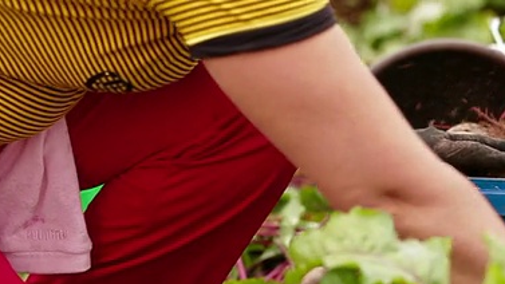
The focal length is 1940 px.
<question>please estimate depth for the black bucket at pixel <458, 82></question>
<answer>Its depth is about 3.21 meters.</answer>
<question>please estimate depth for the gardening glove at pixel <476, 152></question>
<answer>Its depth is about 2.59 meters.</answer>
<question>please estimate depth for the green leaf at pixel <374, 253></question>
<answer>Its depth is about 2.05 meters.</answer>
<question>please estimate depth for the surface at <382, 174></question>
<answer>Its depth is about 2.10 meters.</answer>
